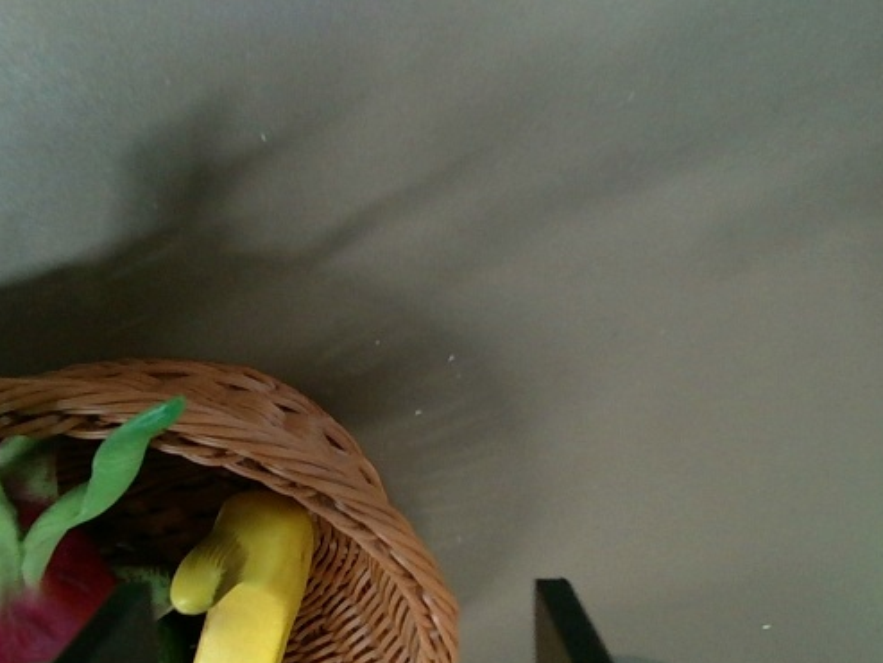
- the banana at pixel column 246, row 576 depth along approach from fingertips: 6.3 cm
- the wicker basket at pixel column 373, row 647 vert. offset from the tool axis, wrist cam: Down: 8.6 cm
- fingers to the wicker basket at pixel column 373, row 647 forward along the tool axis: 12.6 cm
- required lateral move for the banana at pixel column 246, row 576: Left
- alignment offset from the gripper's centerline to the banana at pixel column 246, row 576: Left: 3.6 cm / down: 2.4 cm
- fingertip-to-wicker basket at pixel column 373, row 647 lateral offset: Right: 0.4 cm
